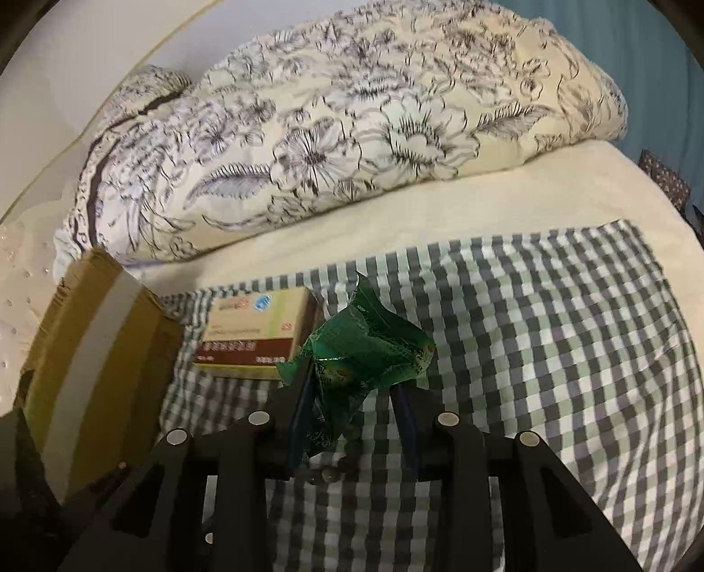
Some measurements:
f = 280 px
* **pixel (521,176) or pixel (321,377) farther away:** pixel (521,176)
* **larger camera distance pixel (221,301) or pixel (473,242):** pixel (221,301)
* **pixel (221,301)–pixel (321,377) distance (millimeters):** 189
